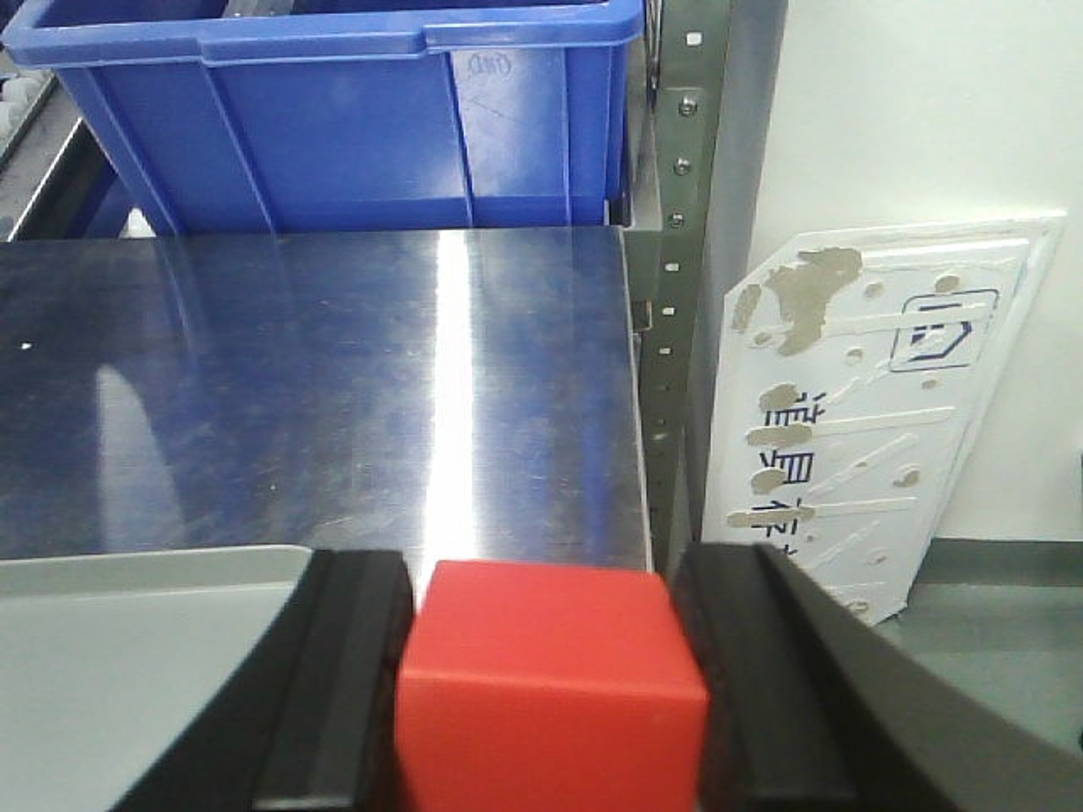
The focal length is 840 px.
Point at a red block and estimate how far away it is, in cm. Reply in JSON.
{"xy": [554, 694], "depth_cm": 8.7}
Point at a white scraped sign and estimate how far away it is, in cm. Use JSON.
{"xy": [867, 339], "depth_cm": 88.3}
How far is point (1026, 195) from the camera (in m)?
0.794
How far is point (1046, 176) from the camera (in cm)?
78.0
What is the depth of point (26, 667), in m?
0.340
